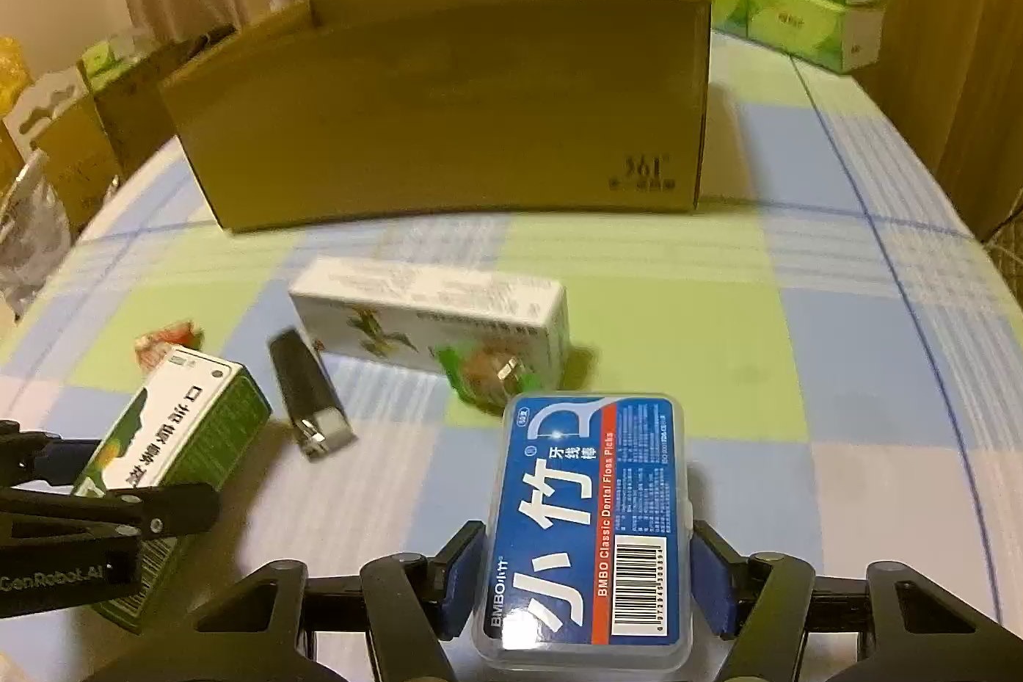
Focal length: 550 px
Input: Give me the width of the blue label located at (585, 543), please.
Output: 4.2 cm, roughly.
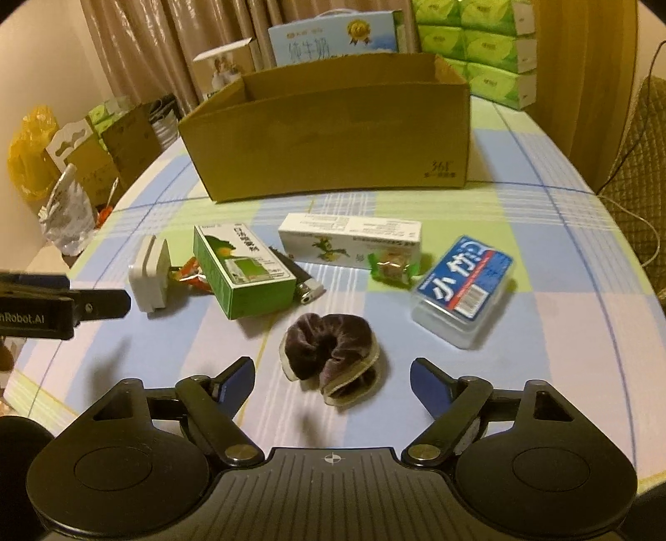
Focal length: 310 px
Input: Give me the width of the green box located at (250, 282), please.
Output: 6.0 cm, roughly.
